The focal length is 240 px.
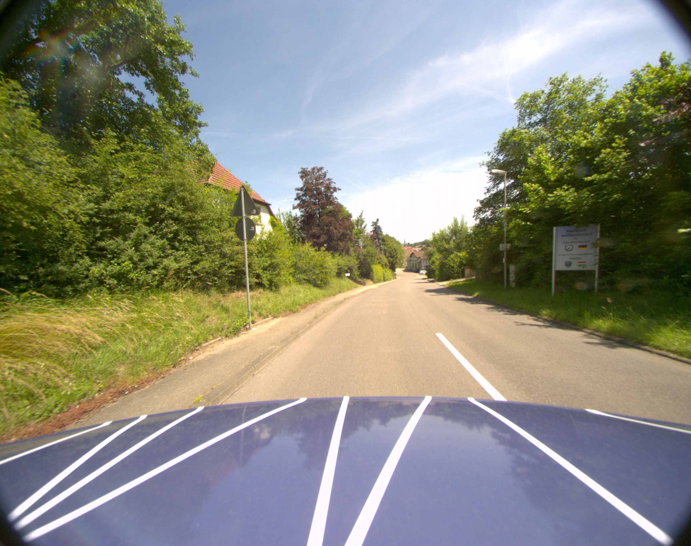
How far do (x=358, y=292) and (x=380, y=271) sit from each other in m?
20.5

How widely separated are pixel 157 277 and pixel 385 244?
72454 mm

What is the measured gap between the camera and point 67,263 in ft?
14.9

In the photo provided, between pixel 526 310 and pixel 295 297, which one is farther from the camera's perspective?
pixel 295 297

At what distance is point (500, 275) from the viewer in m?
16.3

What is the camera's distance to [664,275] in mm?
6050

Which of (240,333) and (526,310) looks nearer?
(240,333)

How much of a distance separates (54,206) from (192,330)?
2.93 meters

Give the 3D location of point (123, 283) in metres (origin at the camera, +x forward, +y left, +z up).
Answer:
(4.92, 4.52, -0.16)

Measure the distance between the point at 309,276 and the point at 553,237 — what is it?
11465 millimetres

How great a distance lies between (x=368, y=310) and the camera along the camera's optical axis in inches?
398

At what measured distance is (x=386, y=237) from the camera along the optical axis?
76.6 metres

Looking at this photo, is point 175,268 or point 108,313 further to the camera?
point 175,268

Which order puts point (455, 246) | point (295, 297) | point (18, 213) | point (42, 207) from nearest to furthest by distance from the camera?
point (18, 213)
point (42, 207)
point (295, 297)
point (455, 246)

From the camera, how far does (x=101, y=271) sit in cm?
490

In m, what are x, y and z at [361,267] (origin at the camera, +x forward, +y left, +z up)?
(30.47, -1.90, 1.00)

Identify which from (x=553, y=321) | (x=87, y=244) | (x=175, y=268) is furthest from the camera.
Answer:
(x=553, y=321)

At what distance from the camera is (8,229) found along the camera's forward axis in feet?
11.8

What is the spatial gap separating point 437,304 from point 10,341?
11.7 meters

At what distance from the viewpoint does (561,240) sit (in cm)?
822

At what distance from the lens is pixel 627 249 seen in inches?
252

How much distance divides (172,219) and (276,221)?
17214 mm

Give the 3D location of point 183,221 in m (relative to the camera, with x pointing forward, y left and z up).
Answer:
(6.27, 4.22, 1.40)
